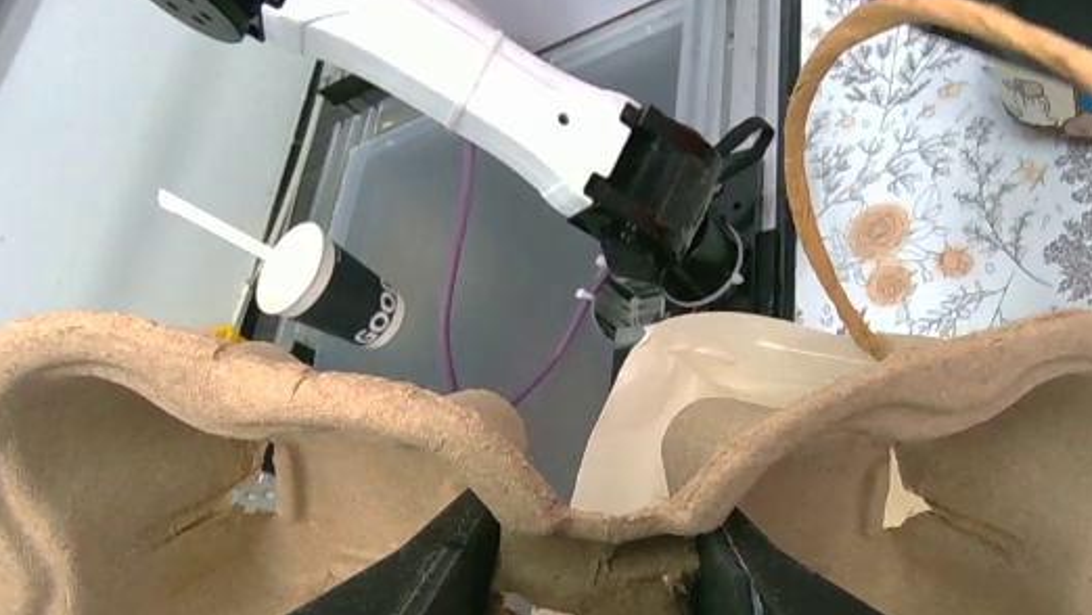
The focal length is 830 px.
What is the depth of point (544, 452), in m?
0.617
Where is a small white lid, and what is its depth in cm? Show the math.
Pixel: (296, 275)
Endpoints: (268, 314), (323, 231)
Apparent size = sqrt((323 - 268)^2 + (314 - 231)^2) = 100 px
Actual size: about 8.7 cm
Distance from the camera = focal length * actual size / apparent size = 830 * 8.7 / 100 = 72.2 cm
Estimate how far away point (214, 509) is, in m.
0.142
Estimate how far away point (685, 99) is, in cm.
67.6
